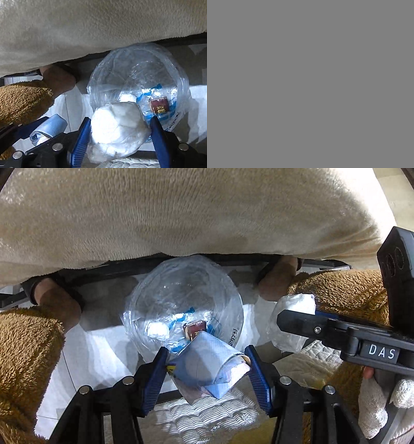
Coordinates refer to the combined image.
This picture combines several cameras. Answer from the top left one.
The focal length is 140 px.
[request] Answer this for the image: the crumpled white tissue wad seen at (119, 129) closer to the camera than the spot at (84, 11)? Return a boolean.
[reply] false
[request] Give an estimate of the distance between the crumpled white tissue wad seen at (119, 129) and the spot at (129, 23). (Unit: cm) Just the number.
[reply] 7.7
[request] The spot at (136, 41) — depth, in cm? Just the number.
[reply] 13.7
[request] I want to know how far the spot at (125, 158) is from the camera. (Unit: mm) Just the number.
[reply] 380
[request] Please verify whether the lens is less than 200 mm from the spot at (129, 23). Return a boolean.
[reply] true
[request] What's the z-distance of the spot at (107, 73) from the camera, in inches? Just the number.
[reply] 15.7
